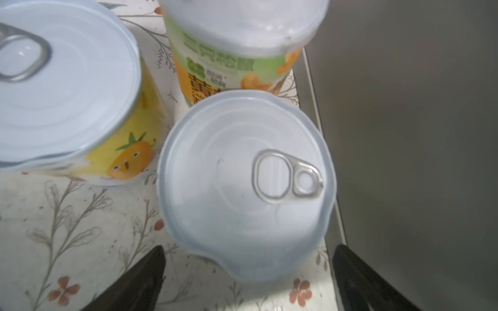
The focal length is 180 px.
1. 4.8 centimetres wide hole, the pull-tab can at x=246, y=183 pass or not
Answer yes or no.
no
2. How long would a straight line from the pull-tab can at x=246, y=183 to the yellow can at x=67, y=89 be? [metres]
0.079 metres
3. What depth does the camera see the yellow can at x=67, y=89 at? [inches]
2.7 inches
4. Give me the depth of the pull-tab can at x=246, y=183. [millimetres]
73 millimetres
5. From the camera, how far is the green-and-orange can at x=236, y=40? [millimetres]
64 millimetres
